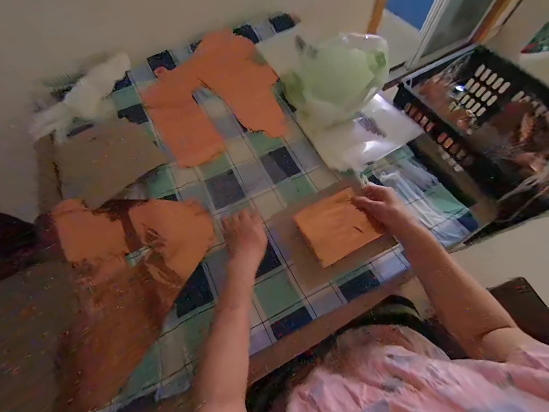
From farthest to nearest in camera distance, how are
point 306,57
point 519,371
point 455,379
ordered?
point 306,57
point 455,379
point 519,371

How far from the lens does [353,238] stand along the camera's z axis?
488 millimetres

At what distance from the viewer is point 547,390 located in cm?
22.2

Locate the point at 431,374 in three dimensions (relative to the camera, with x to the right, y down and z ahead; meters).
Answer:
(0.195, 0.209, 0.292)

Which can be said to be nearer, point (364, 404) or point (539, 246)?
point (364, 404)

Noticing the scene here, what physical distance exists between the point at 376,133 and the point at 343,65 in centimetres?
18.4

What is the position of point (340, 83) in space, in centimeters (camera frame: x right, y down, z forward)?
(16.6, -31.0, 59.7)

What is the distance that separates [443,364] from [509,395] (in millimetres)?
73

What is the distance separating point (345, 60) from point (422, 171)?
323 mm

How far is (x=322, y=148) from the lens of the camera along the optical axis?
0.599m

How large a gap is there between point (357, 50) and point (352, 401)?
0.672 meters

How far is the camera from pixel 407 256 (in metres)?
0.440

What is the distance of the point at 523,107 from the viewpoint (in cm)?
62.9

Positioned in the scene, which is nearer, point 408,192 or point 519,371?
point 519,371

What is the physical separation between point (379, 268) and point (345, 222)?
0.111 metres

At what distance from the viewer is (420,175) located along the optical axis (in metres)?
0.551

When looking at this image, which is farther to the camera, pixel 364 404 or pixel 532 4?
pixel 532 4

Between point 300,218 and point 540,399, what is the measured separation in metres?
0.382

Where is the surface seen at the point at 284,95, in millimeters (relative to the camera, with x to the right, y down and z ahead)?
(28, -298, 635)

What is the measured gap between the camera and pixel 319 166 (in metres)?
0.581

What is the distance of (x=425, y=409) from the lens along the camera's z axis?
0.253m

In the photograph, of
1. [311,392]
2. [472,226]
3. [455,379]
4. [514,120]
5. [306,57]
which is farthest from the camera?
[514,120]

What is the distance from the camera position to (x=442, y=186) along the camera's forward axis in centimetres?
53.9
